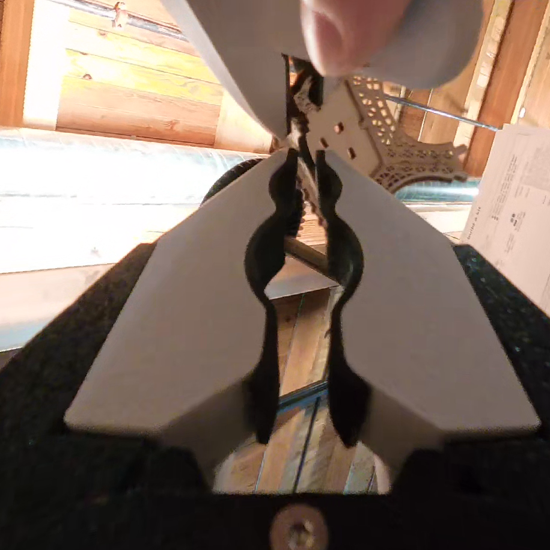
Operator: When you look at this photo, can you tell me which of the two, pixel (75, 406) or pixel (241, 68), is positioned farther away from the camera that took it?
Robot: pixel (241, 68)
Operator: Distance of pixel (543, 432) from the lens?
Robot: approx. 6.6 centimetres
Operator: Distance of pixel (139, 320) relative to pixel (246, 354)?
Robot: approx. 2.0 centimetres
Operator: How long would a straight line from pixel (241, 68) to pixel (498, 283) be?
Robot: approx. 6.6 centimetres
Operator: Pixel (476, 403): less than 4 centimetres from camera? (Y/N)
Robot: N
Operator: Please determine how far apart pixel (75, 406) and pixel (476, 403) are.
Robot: approx. 5.5 centimetres
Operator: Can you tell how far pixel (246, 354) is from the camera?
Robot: approx. 7.7 centimetres
